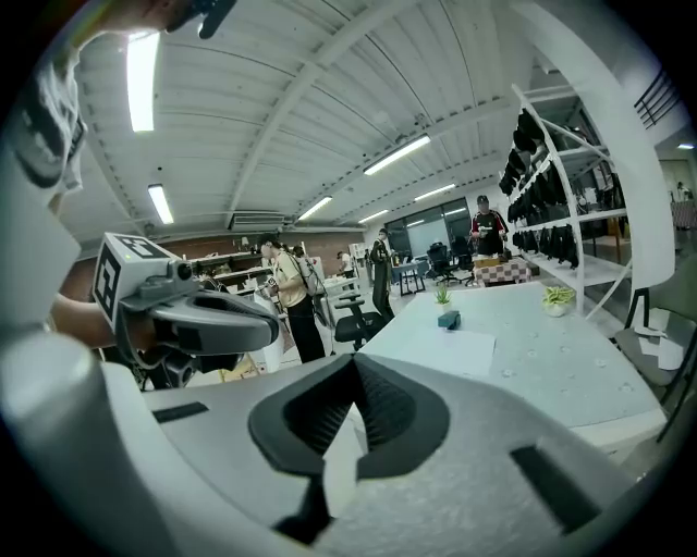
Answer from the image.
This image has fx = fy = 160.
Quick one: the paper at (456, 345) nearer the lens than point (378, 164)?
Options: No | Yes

Yes

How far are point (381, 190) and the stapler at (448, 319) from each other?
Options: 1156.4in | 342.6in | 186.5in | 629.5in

186.5in

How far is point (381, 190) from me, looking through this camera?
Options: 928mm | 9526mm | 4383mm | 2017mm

4383mm

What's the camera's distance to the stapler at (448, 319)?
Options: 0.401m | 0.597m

0.401m

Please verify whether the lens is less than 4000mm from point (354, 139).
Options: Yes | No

Yes

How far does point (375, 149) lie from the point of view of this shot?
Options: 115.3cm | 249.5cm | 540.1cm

249.5cm

